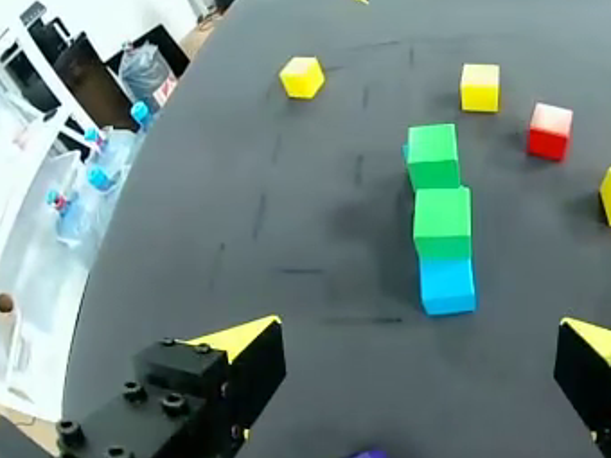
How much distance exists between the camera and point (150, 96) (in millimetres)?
1897

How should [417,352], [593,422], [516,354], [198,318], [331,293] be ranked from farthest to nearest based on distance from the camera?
[198,318]
[331,293]
[417,352]
[516,354]
[593,422]

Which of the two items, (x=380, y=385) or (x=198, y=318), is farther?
(x=198, y=318)

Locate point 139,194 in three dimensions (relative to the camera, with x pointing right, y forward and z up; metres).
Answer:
(-0.196, 0.408, 0.033)

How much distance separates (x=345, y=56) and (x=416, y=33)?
8.5 cm

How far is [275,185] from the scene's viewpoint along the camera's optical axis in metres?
0.327

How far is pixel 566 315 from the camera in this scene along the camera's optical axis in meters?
0.184

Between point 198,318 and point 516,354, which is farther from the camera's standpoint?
point 198,318

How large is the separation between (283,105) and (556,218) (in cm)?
28.7

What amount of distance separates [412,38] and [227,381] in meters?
0.400

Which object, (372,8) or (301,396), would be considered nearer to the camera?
(301,396)

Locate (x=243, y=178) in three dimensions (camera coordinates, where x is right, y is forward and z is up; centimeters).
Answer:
(-5.9, 34.8, 4.5)

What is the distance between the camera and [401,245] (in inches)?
9.97

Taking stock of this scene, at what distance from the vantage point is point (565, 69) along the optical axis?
270mm

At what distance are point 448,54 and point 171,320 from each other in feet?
1.190

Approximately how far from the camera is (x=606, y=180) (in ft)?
0.629

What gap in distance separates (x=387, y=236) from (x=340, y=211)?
45mm

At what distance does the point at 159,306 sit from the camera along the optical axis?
31.4 centimetres

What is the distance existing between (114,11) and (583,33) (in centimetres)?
256.3

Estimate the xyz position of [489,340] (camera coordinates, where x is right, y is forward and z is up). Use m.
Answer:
(0.105, 0.199, -0.069)

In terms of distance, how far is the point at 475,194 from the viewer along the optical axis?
0.249 m

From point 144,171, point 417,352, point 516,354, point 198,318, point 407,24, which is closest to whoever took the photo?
point 516,354

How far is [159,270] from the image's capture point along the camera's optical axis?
1.100 feet
